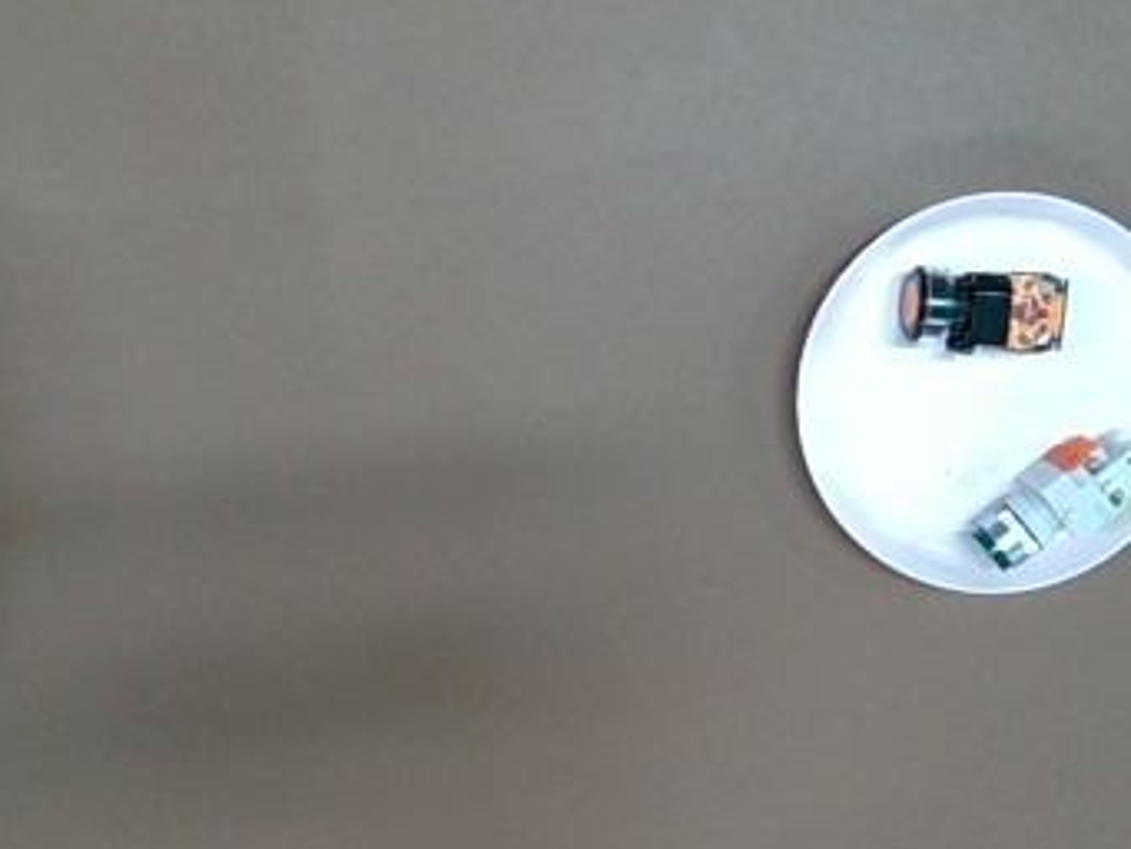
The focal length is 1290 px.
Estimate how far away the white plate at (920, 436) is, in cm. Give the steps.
Actual size: about 18.4 cm
Edge pixels: (999, 194), (999, 591)
Size in the image = 591 - 194 = 397 px
Distance = focal length * actual size / size in the image = 1290 * 18.4 / 397 = 59.8 cm
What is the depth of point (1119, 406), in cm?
59.9
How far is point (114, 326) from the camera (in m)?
0.613
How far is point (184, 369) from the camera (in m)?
0.615
